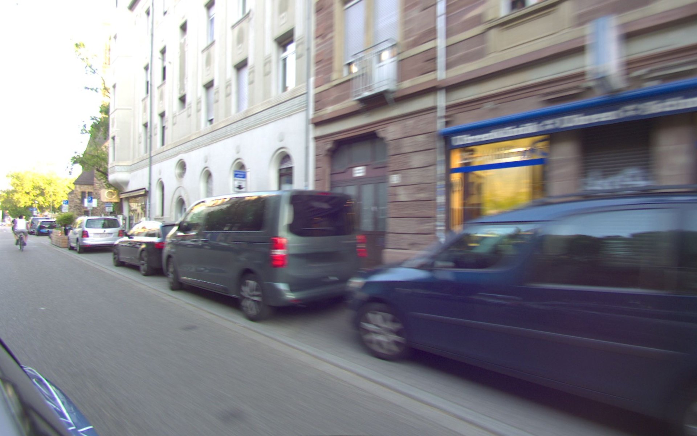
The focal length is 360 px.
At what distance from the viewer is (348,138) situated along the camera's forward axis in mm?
9818

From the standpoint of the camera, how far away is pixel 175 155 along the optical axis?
18.7 meters

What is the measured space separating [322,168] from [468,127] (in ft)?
14.3

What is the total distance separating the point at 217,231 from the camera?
5.95 m

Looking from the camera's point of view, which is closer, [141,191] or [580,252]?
[580,252]

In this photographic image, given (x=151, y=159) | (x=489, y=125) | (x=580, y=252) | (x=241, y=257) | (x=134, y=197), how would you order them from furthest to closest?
1. (x=134, y=197)
2. (x=151, y=159)
3. (x=489, y=125)
4. (x=241, y=257)
5. (x=580, y=252)

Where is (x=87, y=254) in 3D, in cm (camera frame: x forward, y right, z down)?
(1568, -1107, 161)

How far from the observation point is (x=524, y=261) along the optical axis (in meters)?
2.76

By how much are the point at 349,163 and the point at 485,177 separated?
145 inches

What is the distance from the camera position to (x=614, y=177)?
5684 mm

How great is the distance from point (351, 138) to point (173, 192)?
1299 centimetres

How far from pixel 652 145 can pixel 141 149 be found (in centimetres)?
2527

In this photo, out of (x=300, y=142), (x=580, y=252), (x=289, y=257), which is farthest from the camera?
(x=300, y=142)

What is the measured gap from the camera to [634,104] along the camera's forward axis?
5204 millimetres

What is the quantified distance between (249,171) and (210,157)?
3.78 meters

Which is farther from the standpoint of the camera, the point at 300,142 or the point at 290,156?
the point at 290,156

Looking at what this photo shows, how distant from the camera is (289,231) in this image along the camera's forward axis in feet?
16.0

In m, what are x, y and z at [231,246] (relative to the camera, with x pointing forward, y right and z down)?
(5.64, -1.74, 0.45)

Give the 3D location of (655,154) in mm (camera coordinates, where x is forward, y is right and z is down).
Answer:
(5312, 4582, -893)

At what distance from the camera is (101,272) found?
1027 cm

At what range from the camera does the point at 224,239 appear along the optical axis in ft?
18.9

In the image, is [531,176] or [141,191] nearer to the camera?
[531,176]

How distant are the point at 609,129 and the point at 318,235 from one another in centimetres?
482
